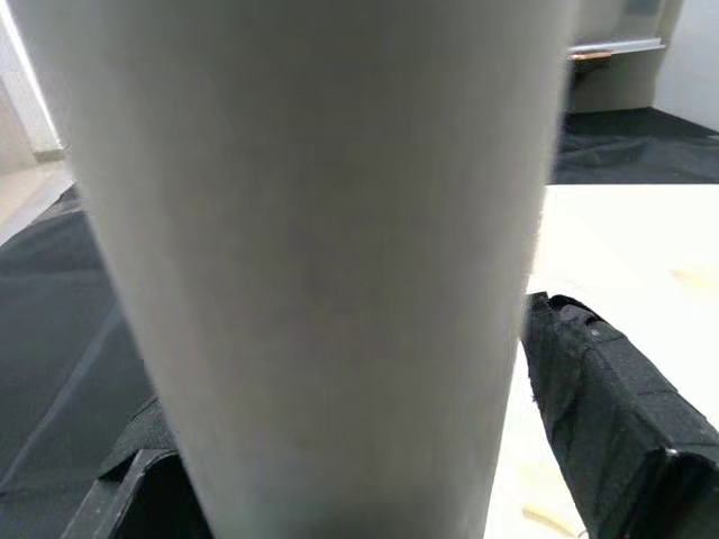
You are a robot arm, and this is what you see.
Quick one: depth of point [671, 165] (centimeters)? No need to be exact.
58 centimeters.
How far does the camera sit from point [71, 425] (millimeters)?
284 millimeters.
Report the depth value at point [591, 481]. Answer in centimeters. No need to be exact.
7 centimeters.
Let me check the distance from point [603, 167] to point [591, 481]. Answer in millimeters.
614 millimeters.
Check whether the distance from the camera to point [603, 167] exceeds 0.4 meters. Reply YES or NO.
YES.
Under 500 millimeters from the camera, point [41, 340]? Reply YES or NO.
YES.
